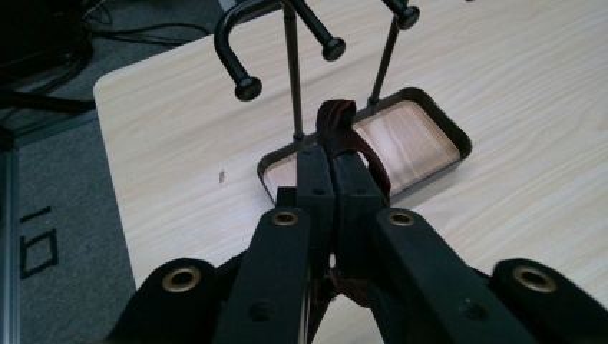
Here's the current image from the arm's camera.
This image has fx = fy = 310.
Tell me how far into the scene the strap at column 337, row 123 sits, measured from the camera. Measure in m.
Its depth is about 0.145 m.
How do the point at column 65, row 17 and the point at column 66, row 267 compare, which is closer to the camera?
Should be the point at column 66, row 267.
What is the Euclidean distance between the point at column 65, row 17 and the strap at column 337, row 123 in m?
~1.567 m
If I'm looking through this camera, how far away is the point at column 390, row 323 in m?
About 0.070 m from the camera.
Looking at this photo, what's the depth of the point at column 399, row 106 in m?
That's 0.348 m.
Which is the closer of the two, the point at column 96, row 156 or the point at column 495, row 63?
The point at column 495, row 63, by the look of it.
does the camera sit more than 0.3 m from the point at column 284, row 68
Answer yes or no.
Yes.
